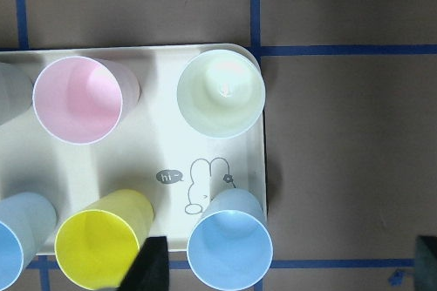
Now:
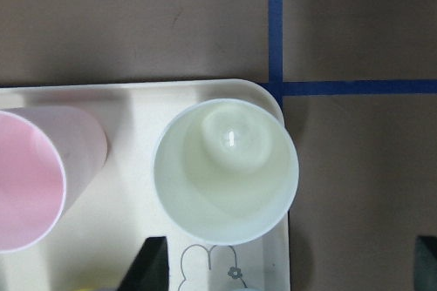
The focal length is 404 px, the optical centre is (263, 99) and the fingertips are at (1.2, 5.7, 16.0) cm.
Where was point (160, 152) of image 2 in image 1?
[179, 85]
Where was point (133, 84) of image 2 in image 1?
[158, 46]
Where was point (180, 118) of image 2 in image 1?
[191, 63]
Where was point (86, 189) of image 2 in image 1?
[125, 119]
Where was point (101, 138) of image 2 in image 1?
[135, 84]
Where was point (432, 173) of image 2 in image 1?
[364, 110]
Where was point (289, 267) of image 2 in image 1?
[265, 173]
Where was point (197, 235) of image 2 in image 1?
[203, 135]
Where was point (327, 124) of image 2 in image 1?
[291, 75]
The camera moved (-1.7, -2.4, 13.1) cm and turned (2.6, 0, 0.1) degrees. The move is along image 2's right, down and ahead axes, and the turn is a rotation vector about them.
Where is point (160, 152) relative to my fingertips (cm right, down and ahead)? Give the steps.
In image 1: (179, 85)
Lens distortion: small
With the camera's turn undone = (179, 85) rotated by (-2.6, 0, -0.1) degrees = (179, 103)
Parallax in y = 103 − 152 = -49 px
Pixels from centre = 103 − 99 = 4 px
Depth = (focal length × move down − pixels from centre × move ahead) / parallax = (404 × (-2.4) − 4 × 13.1) / (-49) = (-969.6 − 52.4) / (-49) = -1022 / (-49) = 20.9 cm
Right of the camera = (x − centre x) × depth / focal length = (160 − 263) × 20.9 / 404 = -5.3 cm
Down from the camera = (y − centre y) × depth / focal length = (152 − 99) × 20.9 / 404 = 2.7 cm
From the fingertips = (right, down, depth) − fingertips = (-5.3, 2.7, 20.9) − (1.2, 5.7, 16.0) = (-6.5, -3.0, 4.9) cm
Would closing now pinch that exact spot? no
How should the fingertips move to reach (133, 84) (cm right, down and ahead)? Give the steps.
In image 1: (158, 46)
Lens distortion: small
With the camera's turn undone = (158, 46) rotated by (-2.6, 0, -0.1) degrees = (158, 65)
Parallax in x = 158 − 133 = 25 px
Pixels from centre = 158 − 263 = -105 px
Depth = (focal length × move right − pixels from centre × move ahead) / parallax = (404 × (-1.7) − (-105) × 13.1) / 25 = (-686.8 − (-1375.5)) / 25 = 688.7 / 25 = 27.5 cm
Right of the camera = (x − centre x) × depth / focal length = (133 − 263) × 27.5 / 404 = -8.8 cm
Down from the camera = (y − centre y) × depth / focal length = (84 − 99) × 27.5 / 404 = -1.0 cm
From the fingertips = (right, down, depth) − fingertips = (-8.8, -1.0, 27.5) − (1.2, 5.7, 16.0) = (-10.0, -6.7, 11.5) cm
Would closing now pinch that exact spot? no
